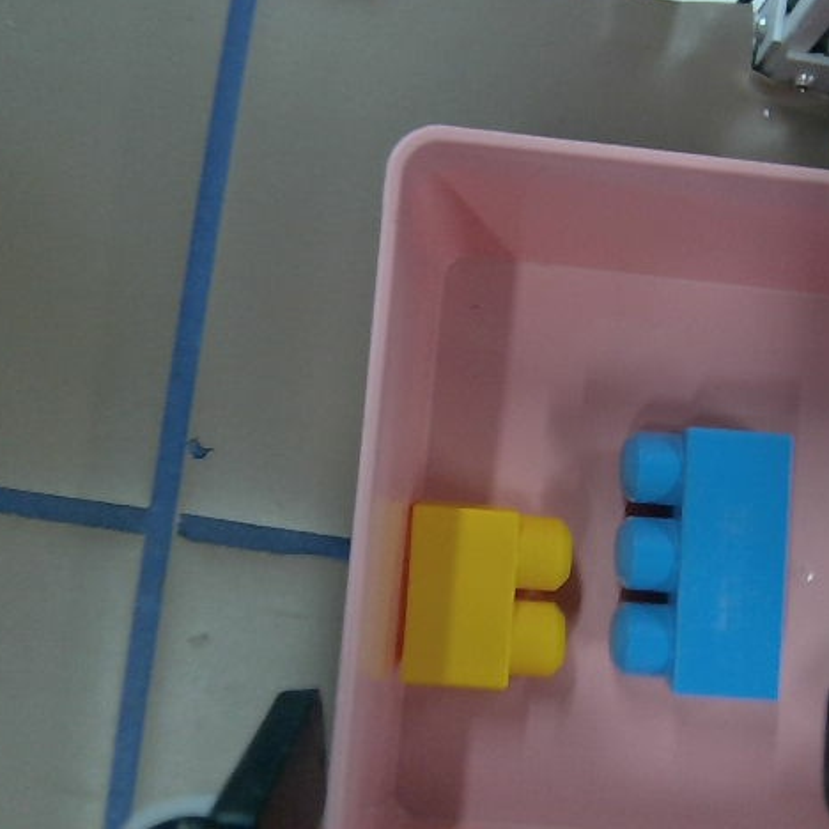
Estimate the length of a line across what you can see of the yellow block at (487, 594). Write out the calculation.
True span: about 6.2 cm
Opposite edges: (481, 686), (493, 509)
Span in the image = sqrt((493 - 481)^2 + (686 - 509)^2) = 177 px
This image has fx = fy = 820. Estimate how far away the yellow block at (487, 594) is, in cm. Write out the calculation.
Distance from the camera = focal length * true span / span in the image = 820 * 6.2 / 177 = 28.7 cm
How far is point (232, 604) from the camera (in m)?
0.319
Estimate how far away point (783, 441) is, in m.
0.292
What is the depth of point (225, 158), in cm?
32.6
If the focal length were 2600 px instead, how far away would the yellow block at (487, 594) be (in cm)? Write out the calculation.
Distance from the camera = focal length * true span / span in the image = 2600 * 6.2 / 177 = 91.1 cm
